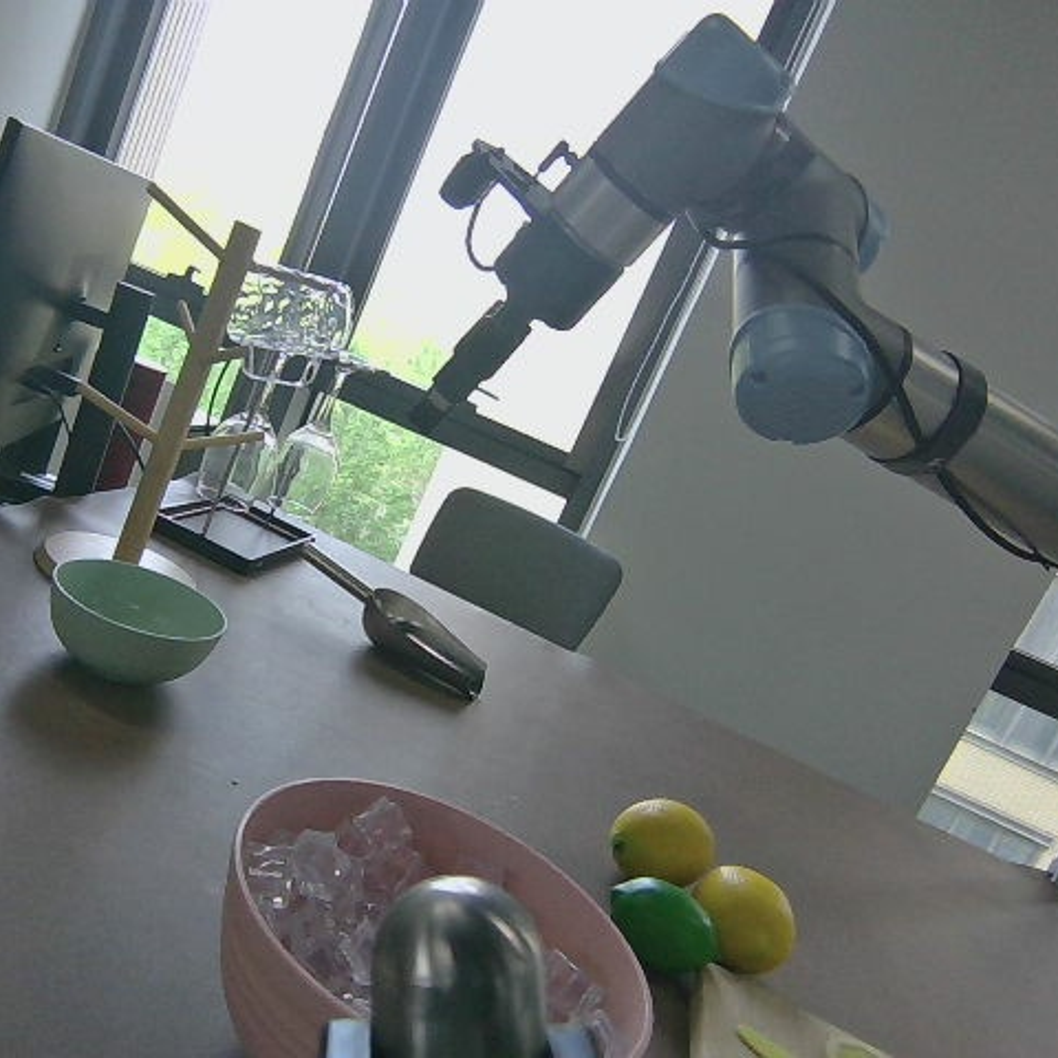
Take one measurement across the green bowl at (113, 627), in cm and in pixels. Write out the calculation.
Real span ≈ 11.6 cm
Edges: (52, 596), (207, 653)
Span in pixels = √((207 - 52)² + (653 - 596)²) = 165 px
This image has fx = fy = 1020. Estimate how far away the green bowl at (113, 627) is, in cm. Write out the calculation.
Distance from the camera = focal length · real span / span in pixels = 1020 · 11.6 / 165 = 71.7 cm
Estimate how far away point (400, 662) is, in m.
1.034
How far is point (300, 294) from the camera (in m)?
0.910
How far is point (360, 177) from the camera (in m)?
2.639
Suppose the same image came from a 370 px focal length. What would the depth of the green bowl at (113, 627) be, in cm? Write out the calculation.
Distance from the camera = focal length · real span / span in pixels = 370 · 11.6 / 165 = 26.0 cm
